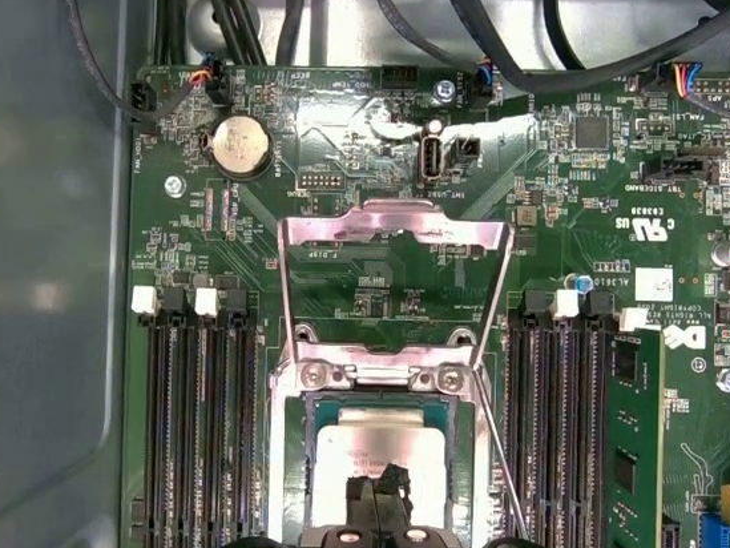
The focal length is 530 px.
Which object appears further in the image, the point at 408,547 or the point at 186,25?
the point at 186,25

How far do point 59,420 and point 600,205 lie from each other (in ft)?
0.616

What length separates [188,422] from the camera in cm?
17.9

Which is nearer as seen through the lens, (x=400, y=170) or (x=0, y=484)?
(x=0, y=484)

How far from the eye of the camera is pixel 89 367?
0.537 ft

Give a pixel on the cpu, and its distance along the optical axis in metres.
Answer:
[376, 448], 0.176 metres

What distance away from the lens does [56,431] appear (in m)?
0.145

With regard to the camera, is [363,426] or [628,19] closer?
[363,426]

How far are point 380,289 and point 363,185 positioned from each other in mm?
37

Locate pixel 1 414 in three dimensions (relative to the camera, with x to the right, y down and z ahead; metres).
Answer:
(-0.087, 0.034, 0.121)

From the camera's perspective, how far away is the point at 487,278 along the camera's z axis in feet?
0.611

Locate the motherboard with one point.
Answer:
(357, 127)

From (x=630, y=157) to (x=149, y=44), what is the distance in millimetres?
181

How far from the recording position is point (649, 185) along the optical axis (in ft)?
0.619

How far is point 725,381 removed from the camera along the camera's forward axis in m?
0.186

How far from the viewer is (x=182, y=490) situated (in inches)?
7.06

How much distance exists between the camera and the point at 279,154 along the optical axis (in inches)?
7.33

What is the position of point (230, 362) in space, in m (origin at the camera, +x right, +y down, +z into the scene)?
(-0.047, 0.031, 0.180)

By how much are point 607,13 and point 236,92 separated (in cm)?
14.4

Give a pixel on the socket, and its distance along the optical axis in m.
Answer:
(283, 412), 0.181 m
